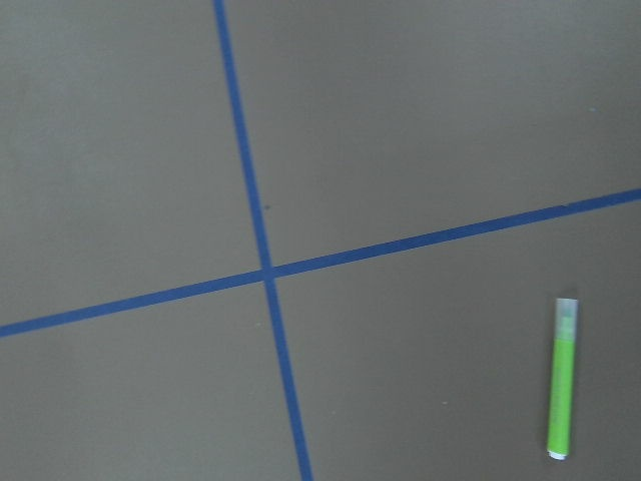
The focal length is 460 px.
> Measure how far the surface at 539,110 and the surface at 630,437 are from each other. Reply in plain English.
Approximately 296 mm.
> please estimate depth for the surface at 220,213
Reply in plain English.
The camera is 424 mm from the surface at 220,213.
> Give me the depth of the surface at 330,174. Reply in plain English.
The surface at 330,174 sits about 422 mm away.
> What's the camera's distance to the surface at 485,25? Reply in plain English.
Maybe 424 mm.
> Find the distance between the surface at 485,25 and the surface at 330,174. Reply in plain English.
I'd say 197 mm.
